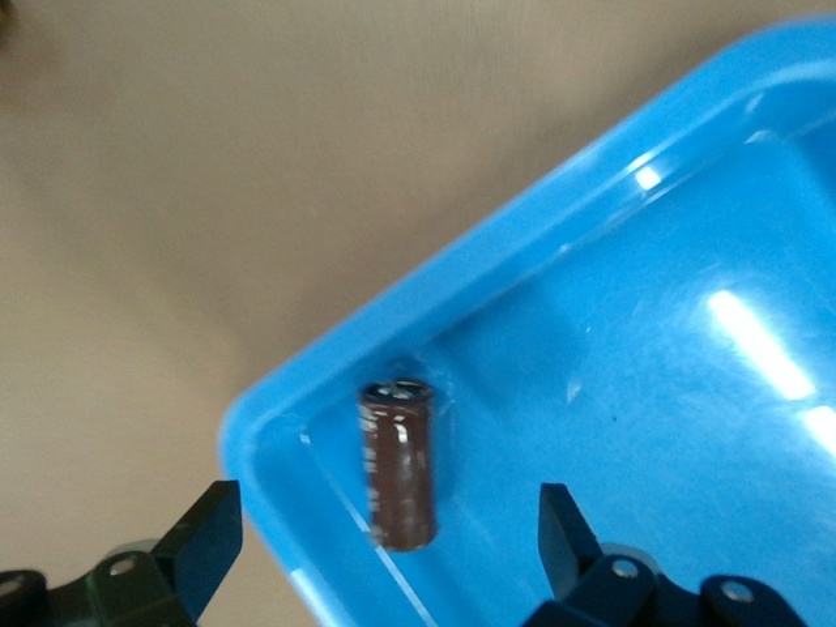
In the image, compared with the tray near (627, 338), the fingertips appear lower.
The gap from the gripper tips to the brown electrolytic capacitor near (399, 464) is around 0.022 m.
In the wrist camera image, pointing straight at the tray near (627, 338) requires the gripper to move up.
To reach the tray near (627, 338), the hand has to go right.
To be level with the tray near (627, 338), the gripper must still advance 0.020 m.
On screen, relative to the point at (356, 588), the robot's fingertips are higher.
